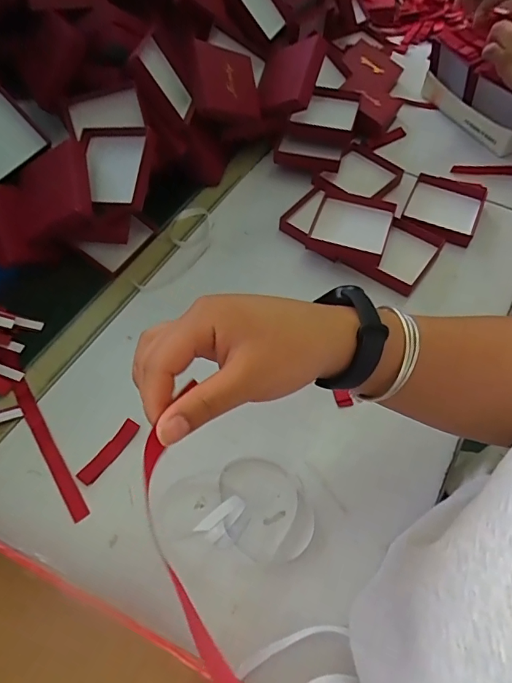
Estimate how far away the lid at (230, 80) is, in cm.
59.1
